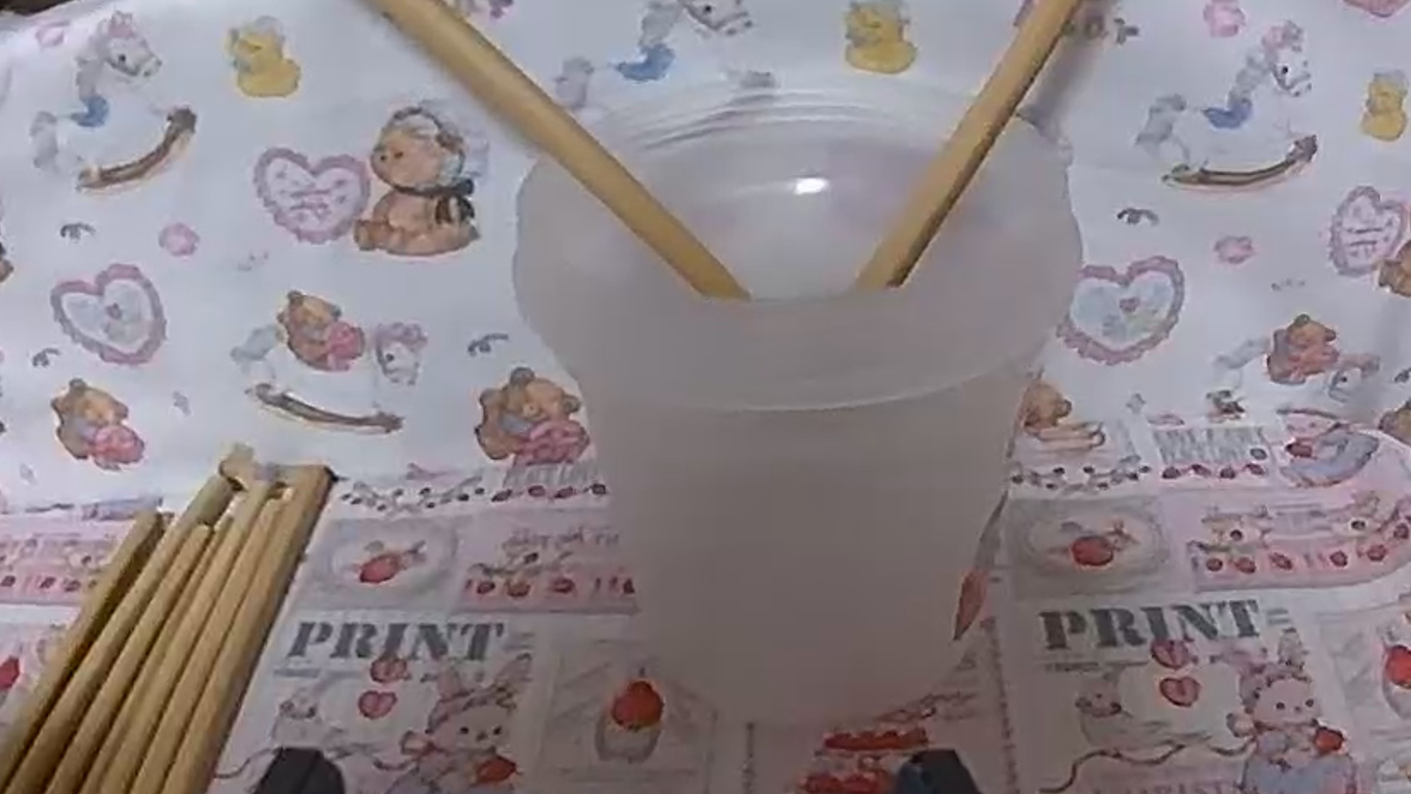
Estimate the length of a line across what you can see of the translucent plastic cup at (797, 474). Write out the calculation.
Actual span ≈ 13.3 cm
Edge pixels: (797, 84), (797, 721)
Span in pixels = 721 - 84 = 637 px
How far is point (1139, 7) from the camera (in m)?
0.184
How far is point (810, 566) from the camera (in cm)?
17.5
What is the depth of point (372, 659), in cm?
23.9
